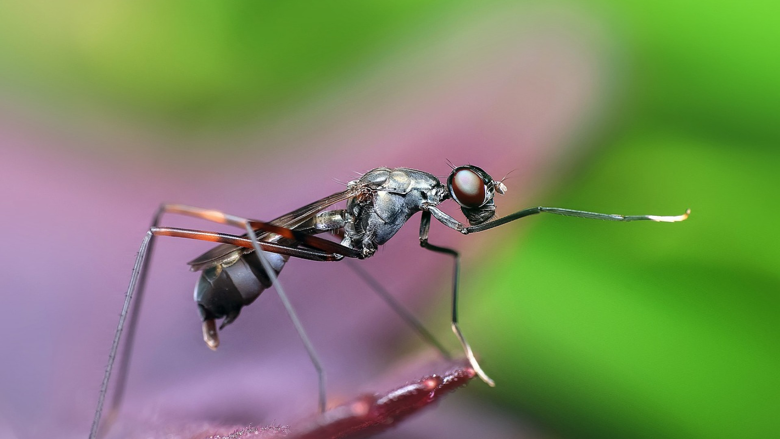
how big is the fly lengthwise
[millimetres] Number only. 13
